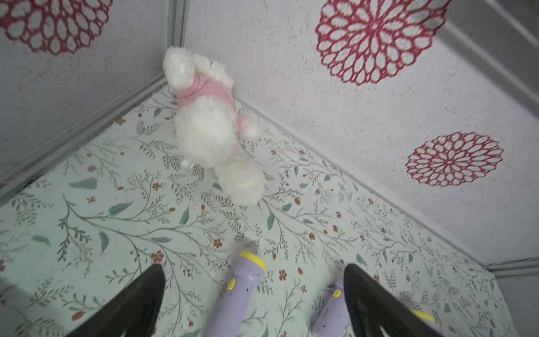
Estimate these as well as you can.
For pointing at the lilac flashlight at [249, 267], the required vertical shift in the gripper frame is down.
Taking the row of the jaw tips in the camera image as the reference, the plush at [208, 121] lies above it.
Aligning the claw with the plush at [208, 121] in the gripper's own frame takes 0.051 m left and 0.038 m up.
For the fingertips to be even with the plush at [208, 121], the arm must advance 0.137 m.
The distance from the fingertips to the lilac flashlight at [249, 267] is 0.200 m.
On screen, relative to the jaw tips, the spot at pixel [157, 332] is lower.
